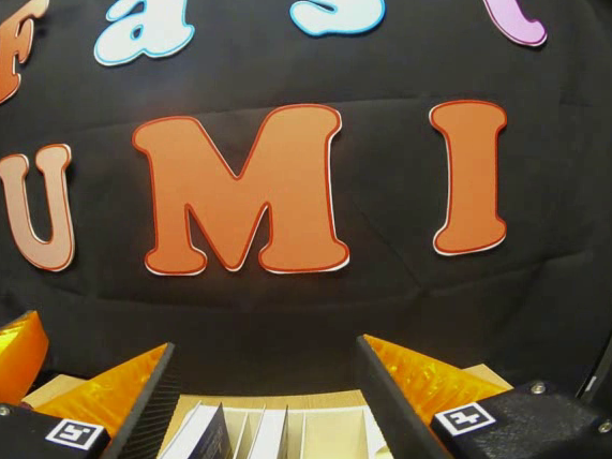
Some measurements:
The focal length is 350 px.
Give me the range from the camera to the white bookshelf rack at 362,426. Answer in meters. 0.403
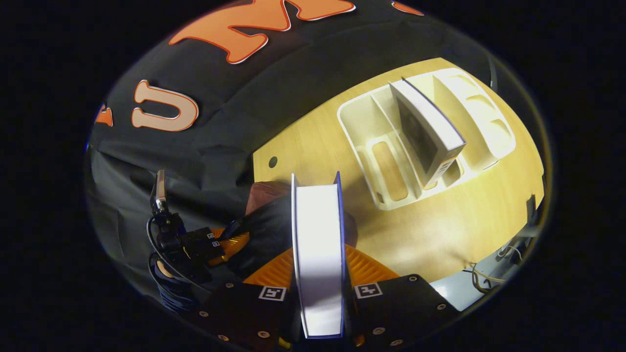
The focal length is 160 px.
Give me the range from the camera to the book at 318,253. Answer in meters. 0.106
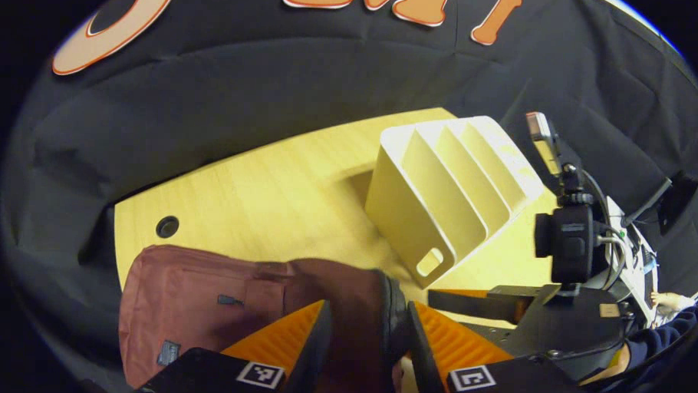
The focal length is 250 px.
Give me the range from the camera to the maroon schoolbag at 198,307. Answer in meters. 0.256
